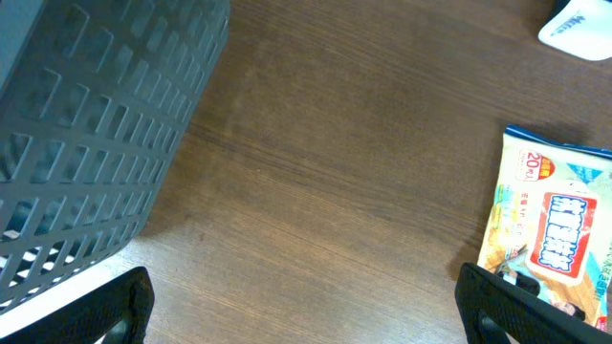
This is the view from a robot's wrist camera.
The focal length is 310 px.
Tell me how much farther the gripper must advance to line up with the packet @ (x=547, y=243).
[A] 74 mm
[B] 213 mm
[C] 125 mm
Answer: B
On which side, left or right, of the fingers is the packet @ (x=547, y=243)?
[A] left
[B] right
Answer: B
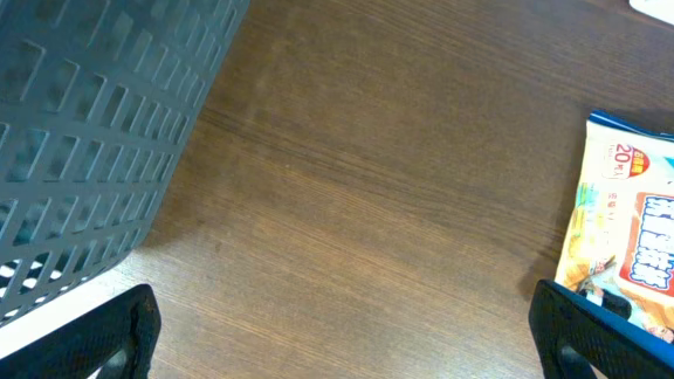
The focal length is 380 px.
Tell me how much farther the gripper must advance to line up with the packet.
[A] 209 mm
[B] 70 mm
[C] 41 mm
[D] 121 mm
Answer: A
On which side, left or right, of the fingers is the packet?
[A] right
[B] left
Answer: A
